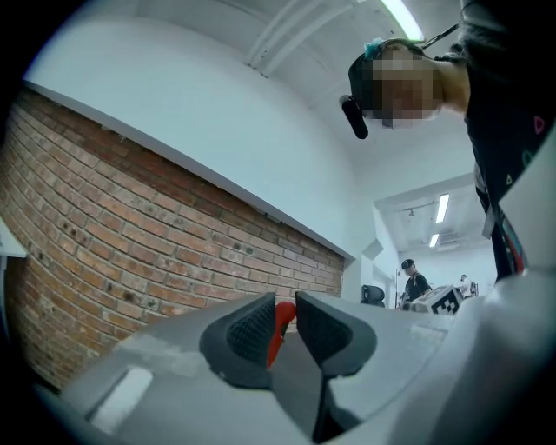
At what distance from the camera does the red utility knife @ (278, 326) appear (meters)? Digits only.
0.099
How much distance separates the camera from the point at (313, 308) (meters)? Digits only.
0.084
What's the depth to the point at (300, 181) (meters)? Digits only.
0.805
